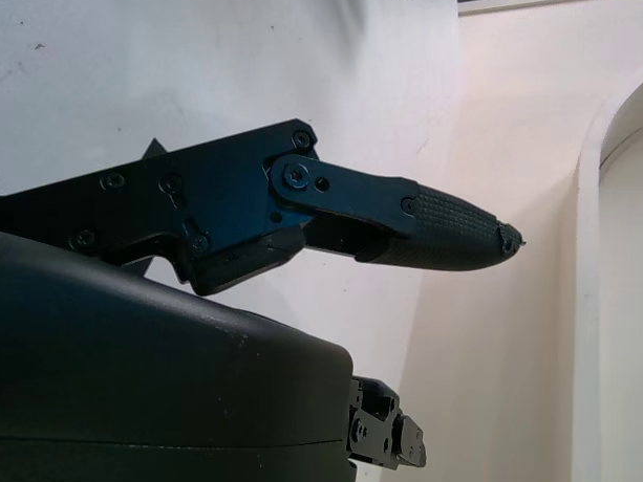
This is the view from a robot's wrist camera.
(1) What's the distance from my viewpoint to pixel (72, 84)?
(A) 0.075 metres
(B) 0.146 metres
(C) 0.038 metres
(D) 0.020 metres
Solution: B
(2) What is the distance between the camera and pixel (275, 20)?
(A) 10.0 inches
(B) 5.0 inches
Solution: A
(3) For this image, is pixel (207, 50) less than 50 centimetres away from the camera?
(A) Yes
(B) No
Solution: A
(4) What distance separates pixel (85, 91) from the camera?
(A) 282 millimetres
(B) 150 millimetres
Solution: B
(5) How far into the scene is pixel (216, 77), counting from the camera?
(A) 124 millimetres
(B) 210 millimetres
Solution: B
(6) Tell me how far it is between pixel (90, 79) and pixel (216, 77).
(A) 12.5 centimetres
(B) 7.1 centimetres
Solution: B
